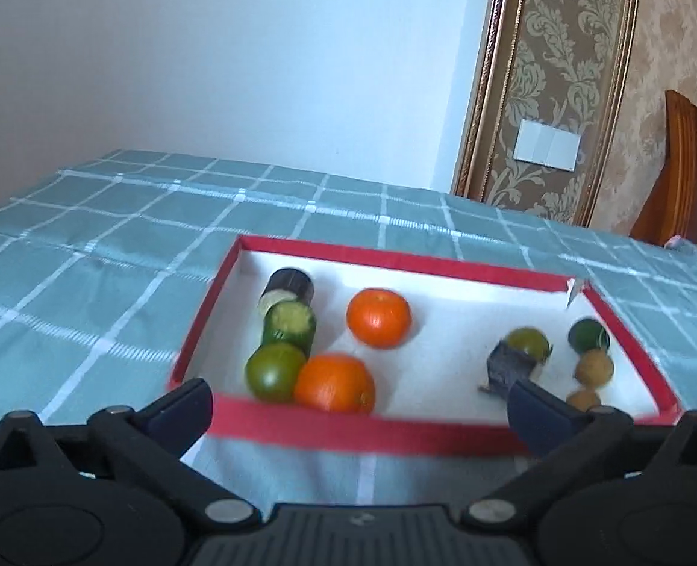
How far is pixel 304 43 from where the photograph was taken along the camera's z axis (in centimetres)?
79.3

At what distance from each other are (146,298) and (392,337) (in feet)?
0.610

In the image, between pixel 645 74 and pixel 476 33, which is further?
pixel 645 74

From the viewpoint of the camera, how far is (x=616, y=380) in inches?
12.01

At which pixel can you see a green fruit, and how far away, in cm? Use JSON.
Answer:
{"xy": [275, 371], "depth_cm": 22.8}

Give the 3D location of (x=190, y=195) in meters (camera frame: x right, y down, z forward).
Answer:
(-0.198, -0.108, 0.529)

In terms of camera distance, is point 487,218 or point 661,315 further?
point 487,218

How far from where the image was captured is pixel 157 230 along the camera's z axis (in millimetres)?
423

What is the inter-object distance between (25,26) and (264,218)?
2.503 feet

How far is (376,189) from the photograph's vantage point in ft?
2.156

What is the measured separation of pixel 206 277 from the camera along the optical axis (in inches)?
14.15

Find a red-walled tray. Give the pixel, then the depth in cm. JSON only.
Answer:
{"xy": [362, 426], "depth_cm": 20.8}

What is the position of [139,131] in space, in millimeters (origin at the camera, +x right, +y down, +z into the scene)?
(-435, -310, 822)

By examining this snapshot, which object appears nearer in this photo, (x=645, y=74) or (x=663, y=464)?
(x=663, y=464)

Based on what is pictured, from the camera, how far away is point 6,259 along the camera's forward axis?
32.4 centimetres

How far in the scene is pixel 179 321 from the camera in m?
0.300

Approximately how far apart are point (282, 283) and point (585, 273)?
393 mm

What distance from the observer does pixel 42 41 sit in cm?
67.0

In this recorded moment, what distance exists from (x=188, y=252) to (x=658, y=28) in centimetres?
125.1
